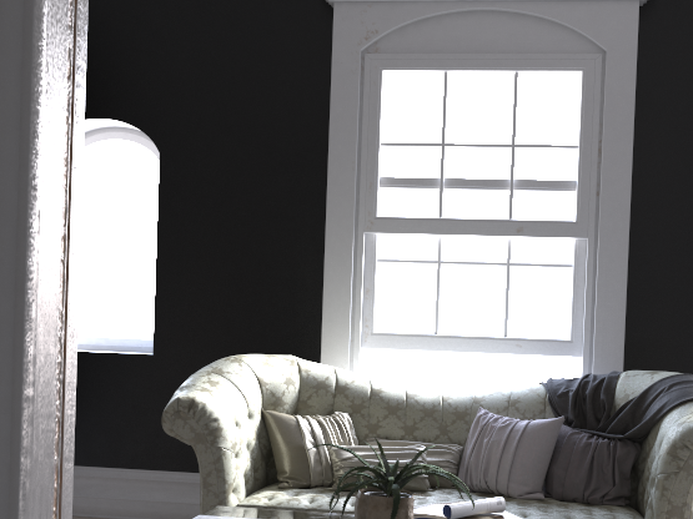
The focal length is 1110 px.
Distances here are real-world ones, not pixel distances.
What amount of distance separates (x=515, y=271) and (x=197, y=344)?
6.82 feet

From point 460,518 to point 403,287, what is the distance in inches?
123

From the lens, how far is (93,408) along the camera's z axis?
723cm

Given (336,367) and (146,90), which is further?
(146,90)

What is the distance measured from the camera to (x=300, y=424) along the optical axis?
594cm

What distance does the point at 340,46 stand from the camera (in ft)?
22.9

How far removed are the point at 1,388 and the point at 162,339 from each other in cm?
660

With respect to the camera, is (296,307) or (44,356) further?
(296,307)

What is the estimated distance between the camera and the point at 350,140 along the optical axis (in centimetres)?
693

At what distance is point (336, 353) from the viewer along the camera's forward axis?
6.86m

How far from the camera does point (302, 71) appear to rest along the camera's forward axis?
23.5 ft

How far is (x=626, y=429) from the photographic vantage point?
226 inches

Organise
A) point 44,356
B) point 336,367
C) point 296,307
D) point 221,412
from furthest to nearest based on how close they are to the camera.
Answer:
1. point 296,307
2. point 336,367
3. point 221,412
4. point 44,356

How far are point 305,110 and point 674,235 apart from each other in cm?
242

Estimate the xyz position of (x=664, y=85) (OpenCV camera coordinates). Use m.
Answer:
(1.93, -1.05, 6.80)

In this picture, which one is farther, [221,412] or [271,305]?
[271,305]

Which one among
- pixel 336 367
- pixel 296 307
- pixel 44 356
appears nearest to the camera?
pixel 44 356

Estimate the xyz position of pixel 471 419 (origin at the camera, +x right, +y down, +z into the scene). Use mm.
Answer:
(703, 903, 6176)

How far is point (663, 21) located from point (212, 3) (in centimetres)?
282

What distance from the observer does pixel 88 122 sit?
7452 millimetres

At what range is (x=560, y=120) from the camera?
22.3ft

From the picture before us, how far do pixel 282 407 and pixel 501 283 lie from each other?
164cm

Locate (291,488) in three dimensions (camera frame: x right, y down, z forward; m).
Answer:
(-0.29, 1.20, 5.73)
